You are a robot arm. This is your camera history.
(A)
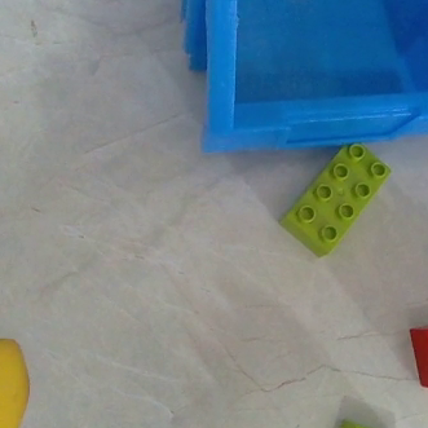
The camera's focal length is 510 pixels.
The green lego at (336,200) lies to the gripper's right.
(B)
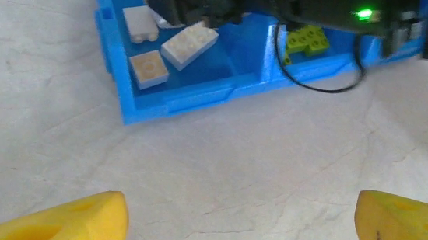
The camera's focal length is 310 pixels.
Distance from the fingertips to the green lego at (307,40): 13.7 inches.
